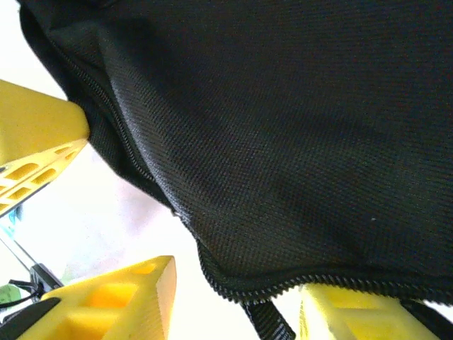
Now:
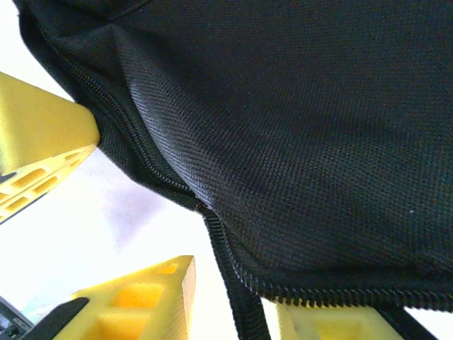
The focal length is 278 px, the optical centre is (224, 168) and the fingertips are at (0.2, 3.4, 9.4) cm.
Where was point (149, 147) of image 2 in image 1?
[133, 146]
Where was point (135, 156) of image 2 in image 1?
[123, 151]
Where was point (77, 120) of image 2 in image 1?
[65, 117]
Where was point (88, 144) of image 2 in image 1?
[76, 139]
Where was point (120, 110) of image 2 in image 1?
[110, 106]
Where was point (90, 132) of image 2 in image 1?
[80, 127]
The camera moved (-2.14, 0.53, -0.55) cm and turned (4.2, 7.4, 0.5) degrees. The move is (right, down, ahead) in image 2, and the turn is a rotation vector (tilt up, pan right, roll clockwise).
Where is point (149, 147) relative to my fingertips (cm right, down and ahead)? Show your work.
Same point in image 1: (133, 146)
Lens distortion: small
Without the rotation = (133, 146) rotated by (-4.2, -7.4, -0.5) degrees = (91, 167)
Parallax in x = 91 - 149 = -58 px
Pixels from centre = 91 - 224 = -133 px
Depth = (focal length × move right - pixels from centre × move ahead) / parallax = (278 × (-2.14) - (-133) × (-0.55)) / (-58) = (-594.92 - 73.15) / (-58) = -668.07 / (-58) = 11.5 cm
Right of the camera = (x - centre x) × depth / focal length = (149 - 224) × 11.5 / 278 = -3.1 cm
Down from the camera = (y - centre y) × depth / focal length = (147 - 168) × 11.5 / 278 = -0.9 cm
From the fingertips = (right, down, depth) - fingertips = (-3.1, -0.9, 11.5) - (0.2, 3.4, 9.4) = (-3.3, -4.3, 2.1) cm
Between the fingers? no
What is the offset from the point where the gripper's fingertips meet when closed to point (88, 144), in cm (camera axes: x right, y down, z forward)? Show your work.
Same point in image 1: (76, 139)
Lens distortion: small
Without the rotation = (76, 139) rotated by (-4.2, -7.4, -0.5) degrees = (27, 160)
Parallax in x = 27 - 88 = -61 px
Pixels from centre = 27 - 224 = -197 px
Depth = (focal length × move right - pixels from centre × move ahead) / parallax = (278 × (-2.14) - (-197) × (-0.55)) / (-61) = (-594.92 - 108.35) / (-61) = -703.27 / (-61) = 11.5 cm
Right of the camera = (x - centre x) × depth / focal length = (88 - 224) × 11.5 / 278 = -5.6 cm
Down from the camera = (y - centre y) × depth / focal length = (144 - 168) × 11.5 / 278 = -1.0 cm
From the fingertips = (right, down, depth) - fingertips = (-5.6, -1.0, 11.5) - (0.2, 3.4, 9.4) = (-5.8, -4.4, 2.1) cm
Between the fingers? no
